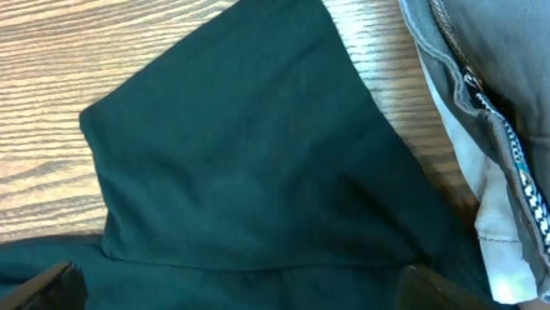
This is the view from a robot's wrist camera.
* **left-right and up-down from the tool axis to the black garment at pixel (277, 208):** right: 2.0 cm, down: 5.7 cm
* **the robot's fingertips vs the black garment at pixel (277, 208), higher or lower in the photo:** lower
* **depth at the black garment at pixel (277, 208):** 22.2 cm
